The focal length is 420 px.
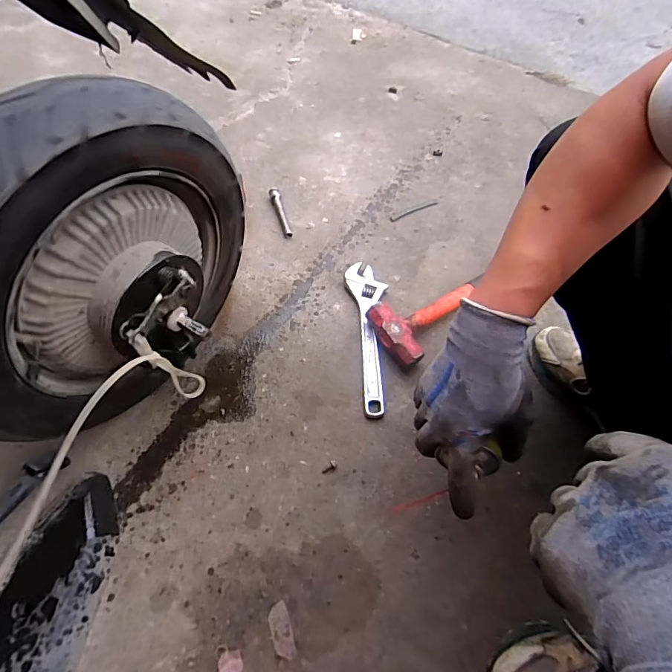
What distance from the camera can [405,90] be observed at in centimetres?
106.0

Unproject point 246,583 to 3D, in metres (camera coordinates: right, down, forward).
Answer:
(-0.109, 0.301, 0.515)

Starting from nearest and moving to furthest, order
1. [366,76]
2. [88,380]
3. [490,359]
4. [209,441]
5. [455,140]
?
[490,359], [88,380], [209,441], [455,140], [366,76]

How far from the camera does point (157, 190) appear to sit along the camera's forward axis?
0.437m

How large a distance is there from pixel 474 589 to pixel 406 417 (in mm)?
228

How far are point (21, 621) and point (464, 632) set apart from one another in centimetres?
48.8

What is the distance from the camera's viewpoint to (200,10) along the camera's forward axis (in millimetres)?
1239

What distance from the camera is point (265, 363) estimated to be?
0.674 meters

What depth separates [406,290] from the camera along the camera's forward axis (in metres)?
0.753

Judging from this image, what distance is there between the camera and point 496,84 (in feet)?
3.488

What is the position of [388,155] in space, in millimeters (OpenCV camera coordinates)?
(117, -403, 947)

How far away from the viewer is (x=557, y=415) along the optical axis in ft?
2.043

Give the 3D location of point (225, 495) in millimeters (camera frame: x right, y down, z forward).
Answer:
(-148, 213, 566)

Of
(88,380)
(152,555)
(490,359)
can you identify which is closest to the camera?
(490,359)

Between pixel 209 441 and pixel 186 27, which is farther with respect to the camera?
pixel 186 27

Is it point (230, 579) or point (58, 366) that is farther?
point (230, 579)

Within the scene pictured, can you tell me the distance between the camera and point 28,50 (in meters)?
1.069

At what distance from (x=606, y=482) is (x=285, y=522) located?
1.446ft

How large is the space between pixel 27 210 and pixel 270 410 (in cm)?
40.0

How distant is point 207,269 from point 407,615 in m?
0.495

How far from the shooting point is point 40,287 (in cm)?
36.3

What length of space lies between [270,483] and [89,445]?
0.260 metres

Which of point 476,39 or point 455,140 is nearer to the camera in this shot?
point 455,140
